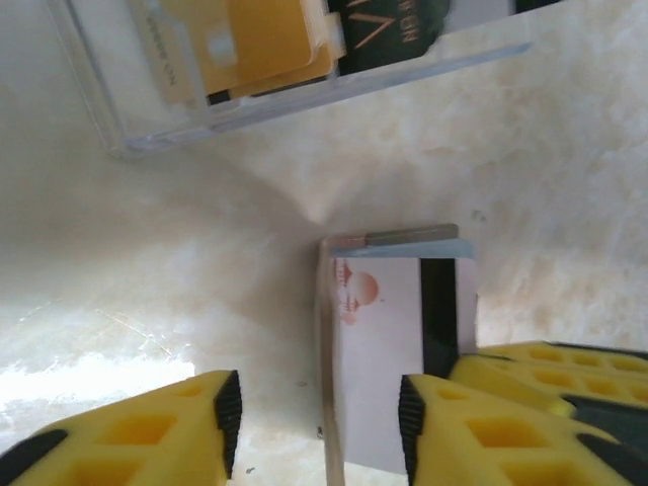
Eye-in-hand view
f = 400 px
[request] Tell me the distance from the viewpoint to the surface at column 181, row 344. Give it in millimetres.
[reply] 146 mm
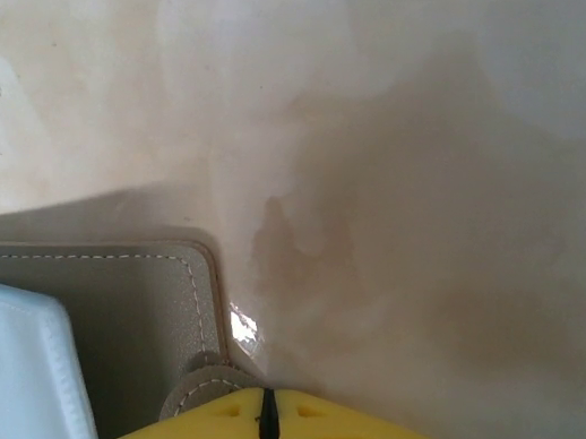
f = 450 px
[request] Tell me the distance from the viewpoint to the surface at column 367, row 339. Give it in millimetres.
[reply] 82 mm
